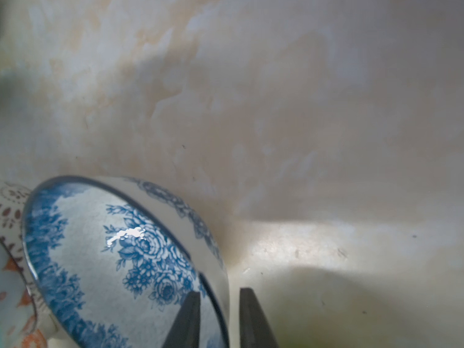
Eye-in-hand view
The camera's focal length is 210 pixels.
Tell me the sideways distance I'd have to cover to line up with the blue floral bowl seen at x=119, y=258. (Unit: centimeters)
6 cm left
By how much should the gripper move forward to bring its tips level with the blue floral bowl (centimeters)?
3 cm
